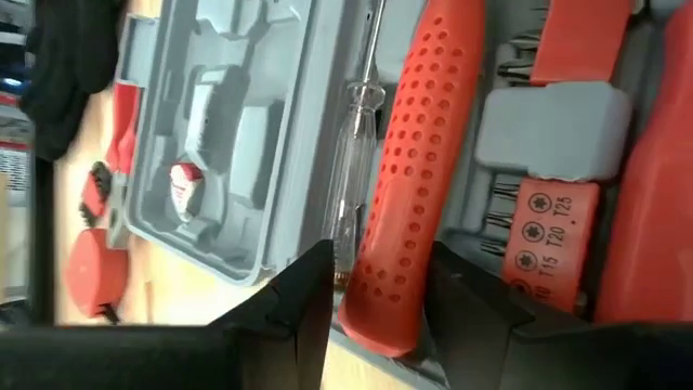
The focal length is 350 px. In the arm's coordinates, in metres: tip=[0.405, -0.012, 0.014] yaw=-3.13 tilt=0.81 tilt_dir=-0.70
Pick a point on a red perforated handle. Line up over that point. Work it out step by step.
Red perforated handle: at (434, 99)
Going straight down, the gripper lands at: (381, 259)
Error right in the picture ≈ 0.024 m
Error up in the picture ≈ 0.043 m
Picture right, in the arm's axes = (cos(yaw), sin(yaw)) = (cos(-3.13), sin(-3.13)) = (-1.000, -0.012)
Picture up, in the arm's axes = (-sin(yaw), cos(yaw)) = (0.012, -1.000)
Move = error right × picture right + error up × picture up = 0.024 × (-1.000, -0.012) + 0.043 × (0.012, -1.000) = (-0.023, -0.043) m
New position = tip + move = (0.405, -0.012) + (-0.023, -0.043) = (0.382, -0.055) m
Length of the move = √((-0.023)² + (-0.043)²) = 0.049 m
Lined up already (within 0.02 m)? 0.049 ≥ 0.02, so no
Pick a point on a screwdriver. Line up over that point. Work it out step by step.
Screwdriver: at (357, 141)
Going straight down, the gripper lands at: (381, 259)
Error right in the picture ≈ -0.006 m
Error up in the picture ≈ 0.038 m
Picture right, in the arm's axes = (cos(yaw), sin(yaw)) = (cos(-3.13), sin(-3.13)) = (-1.000, -0.012)
Picture up, in the arm's axes = (-sin(yaw), cos(yaw)) = (0.012, -1.000)
Move = error right × picture right + error up × picture up = -0.006 × (-1.000, -0.012) + 0.038 × (0.012, -1.000) = (0.006, -0.038) m
New position = tip + move = (0.405, -0.012) + (0.006, -0.038) = (0.411, -0.050) m
Length of the move = √(0.006² + (-0.038)²) = 0.038 m
Lined up already (within 0.02 m)? 0.038 ≥ 0.02, so no
